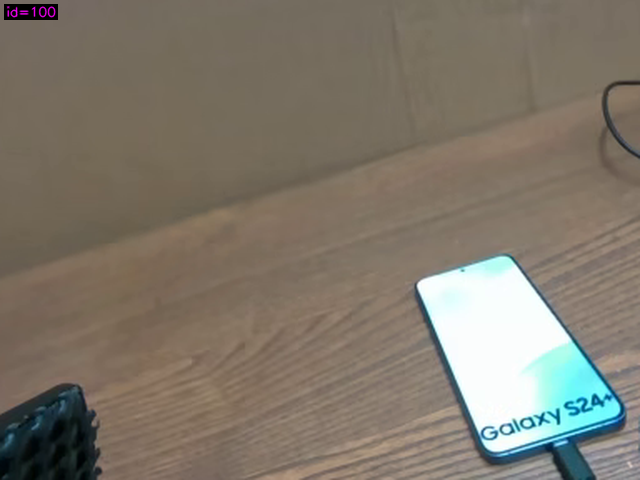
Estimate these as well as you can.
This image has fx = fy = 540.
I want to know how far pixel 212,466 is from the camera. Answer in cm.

32.0 cm

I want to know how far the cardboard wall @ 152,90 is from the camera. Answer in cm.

58.7 cm

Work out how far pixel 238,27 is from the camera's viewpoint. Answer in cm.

55.9 cm

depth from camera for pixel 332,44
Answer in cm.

57.2 cm

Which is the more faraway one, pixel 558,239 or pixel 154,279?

pixel 154,279

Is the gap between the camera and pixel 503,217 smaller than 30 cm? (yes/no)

no

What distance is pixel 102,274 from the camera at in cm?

57.6 cm

